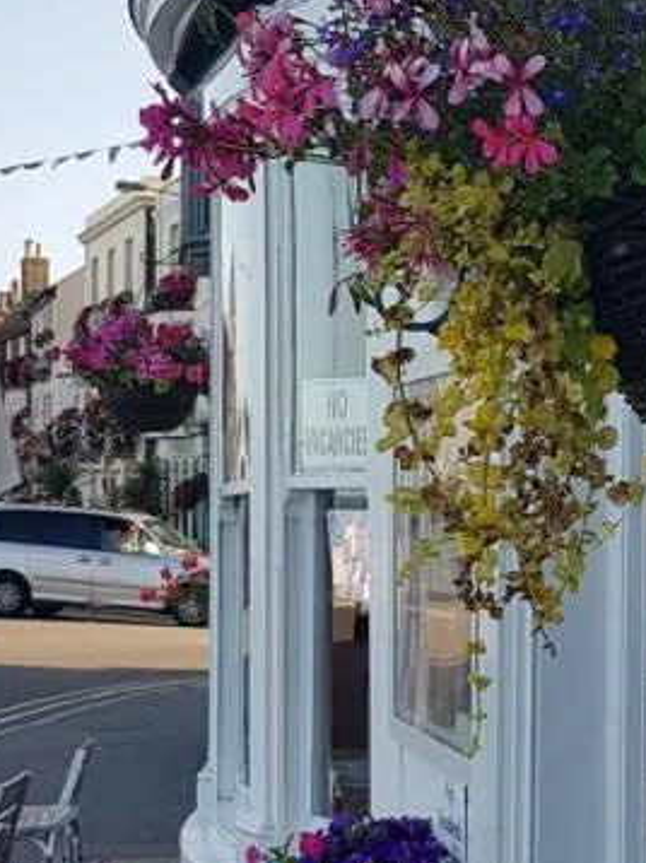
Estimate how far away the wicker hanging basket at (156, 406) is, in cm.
770.7
